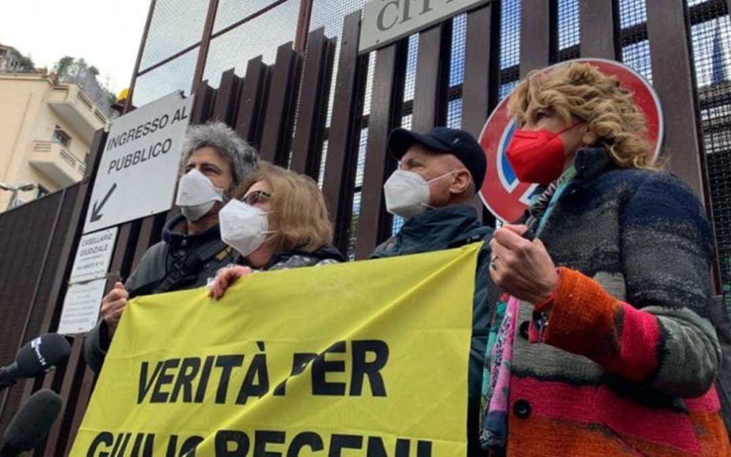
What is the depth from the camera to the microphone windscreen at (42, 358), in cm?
176.5
